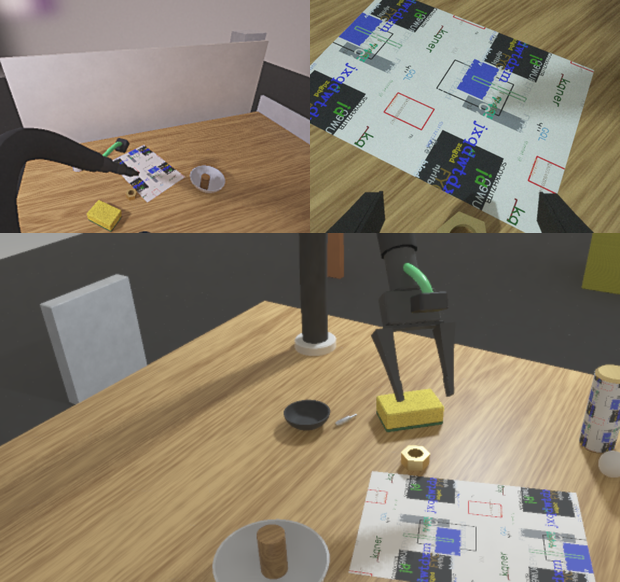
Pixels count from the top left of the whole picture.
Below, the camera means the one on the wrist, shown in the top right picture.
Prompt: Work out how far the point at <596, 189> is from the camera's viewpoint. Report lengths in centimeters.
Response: I'd say 25.4cm.

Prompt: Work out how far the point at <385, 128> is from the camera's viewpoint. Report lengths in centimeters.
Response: I'd say 26.9cm.

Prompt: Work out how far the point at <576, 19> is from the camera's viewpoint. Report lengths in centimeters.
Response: I'd say 36.4cm.

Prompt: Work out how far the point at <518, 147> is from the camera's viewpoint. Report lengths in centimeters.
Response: I'd say 26.9cm.

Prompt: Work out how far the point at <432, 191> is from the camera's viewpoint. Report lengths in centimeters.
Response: I'd say 24.3cm.

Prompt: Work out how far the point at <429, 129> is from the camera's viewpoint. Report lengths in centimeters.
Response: I'd say 27.1cm.

